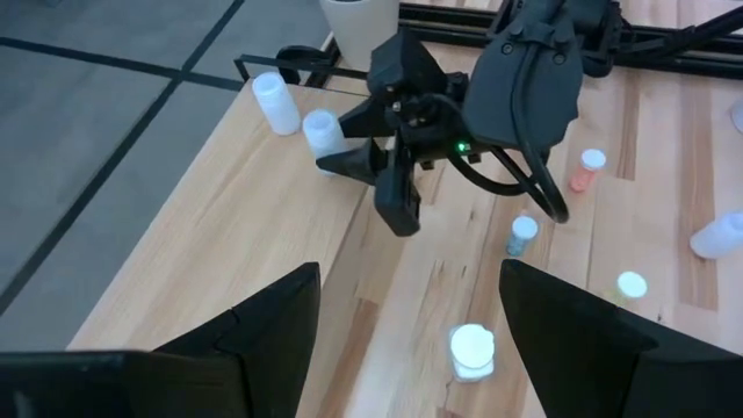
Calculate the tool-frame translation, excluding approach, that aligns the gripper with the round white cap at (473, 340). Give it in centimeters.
8.0 cm right, 17.5 cm down

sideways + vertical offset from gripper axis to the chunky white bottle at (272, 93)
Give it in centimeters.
11.1 cm left, 4.0 cm up

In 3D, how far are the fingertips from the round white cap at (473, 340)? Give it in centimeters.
about 27.1 cm

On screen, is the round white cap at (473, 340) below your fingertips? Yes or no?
yes

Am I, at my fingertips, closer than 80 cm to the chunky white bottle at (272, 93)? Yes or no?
yes

